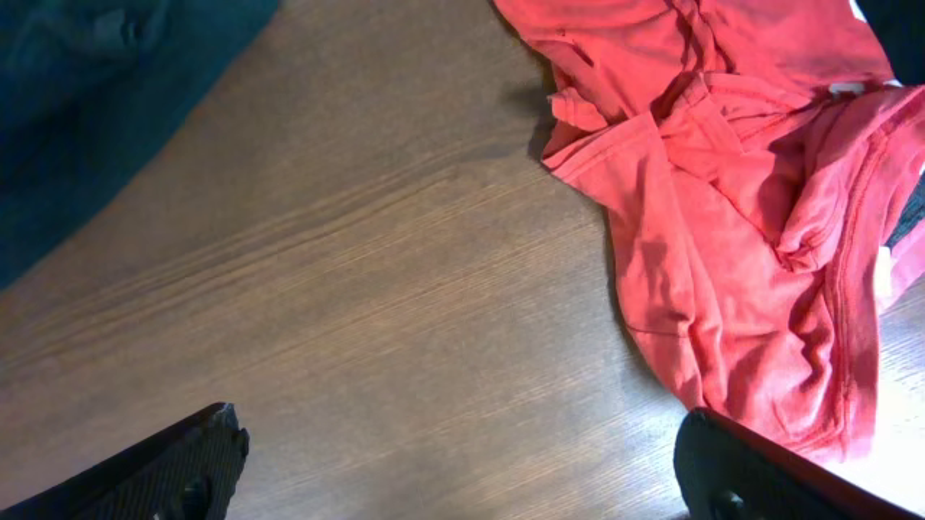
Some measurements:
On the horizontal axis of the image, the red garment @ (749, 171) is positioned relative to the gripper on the right.
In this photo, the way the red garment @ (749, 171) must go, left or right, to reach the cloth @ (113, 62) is left.
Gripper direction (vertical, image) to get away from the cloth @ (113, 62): down.
